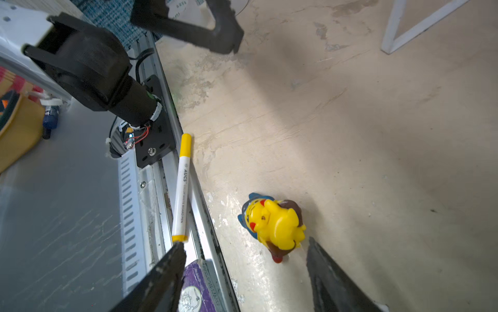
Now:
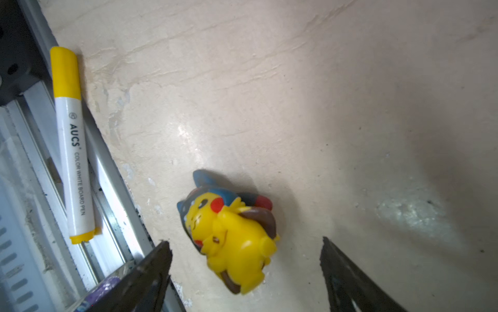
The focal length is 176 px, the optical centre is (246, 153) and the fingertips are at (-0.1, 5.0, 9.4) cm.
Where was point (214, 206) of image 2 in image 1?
[262, 202]
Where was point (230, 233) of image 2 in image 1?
[272, 214]
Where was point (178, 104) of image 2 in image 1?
[241, 156]
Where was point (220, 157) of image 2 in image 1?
[266, 185]
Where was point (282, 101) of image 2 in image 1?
[304, 149]
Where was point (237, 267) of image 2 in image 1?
[276, 236]
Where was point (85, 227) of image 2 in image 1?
[181, 231]
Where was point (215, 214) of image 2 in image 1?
[263, 205]
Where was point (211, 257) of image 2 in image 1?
[260, 231]
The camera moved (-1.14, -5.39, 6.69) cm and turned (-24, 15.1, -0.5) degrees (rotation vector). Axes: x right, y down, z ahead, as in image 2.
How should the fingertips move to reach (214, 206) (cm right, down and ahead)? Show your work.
Same point in image 1: (262, 202)
Lens distortion: small
With the camera's turn undone = (262, 202) rotated by (24, -15.1, 0.5) degrees = (215, 126)
Disparity in y = 126 - 206 = -80 px
Pixels from centre = 126 - 153 = -27 px
Depth = (focal length · move down - pixels from centre · move ahead) / disparity = (176 · (-5.39) - (-27) · 6.69) / (-80) = (-948.64 - (-180.63)) / (-80) = -768.01 / (-80) = 9.6 cm
Right of the camera ≈ -1.7 cm
Down from the camera ≈ 2.7 cm
Offset = (right, down, depth) - fingertips = (-1.7, 2.7, 9.6) - (-0.1, 5.0, 9.4) = (-1.6, -2.3, 0.2) cm
Between the fingers? no
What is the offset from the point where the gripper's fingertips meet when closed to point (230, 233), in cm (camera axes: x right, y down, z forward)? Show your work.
Same point in image 1: (272, 214)
Lens distortion: small
With the camera's turn undone = (272, 214) rotated by (24, -15.1, 0.5) degrees = (224, 137)
Disparity in y = 137 - 233 = -96 px
Pixels from centre = 137 - 153 = -16 px
Depth = (focal length · move down - pixels from centre · move ahead) / disparity = (176 · (-5.39) - (-16) · 6.69) / (-96) = (-948.64 - (-107.04)) / (-96) = -841.6 / (-96) = 8.8 cm
Right of the camera ≈ -0.8 cm
Down from the camera ≈ 3.7 cm
Offset = (right, down, depth) - fingertips = (-0.8, 3.7, 8.8) - (-0.1, 5.0, 9.4) = (-0.7, -1.3, -0.6) cm
Between the fingers? maybe
